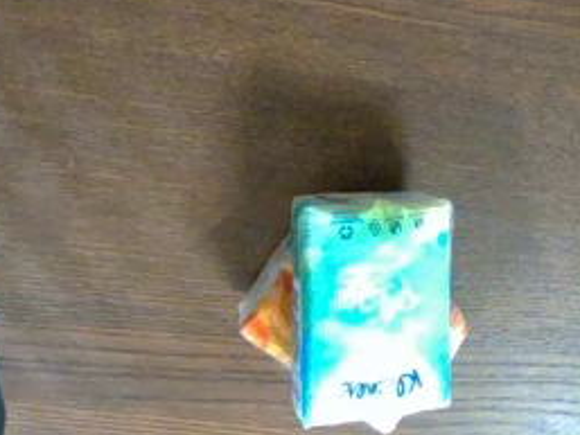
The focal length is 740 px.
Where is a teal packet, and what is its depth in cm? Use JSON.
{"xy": [368, 235], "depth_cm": 23.7}
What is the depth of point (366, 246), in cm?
23.8
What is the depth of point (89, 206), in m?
0.280
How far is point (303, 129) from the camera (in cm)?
27.7
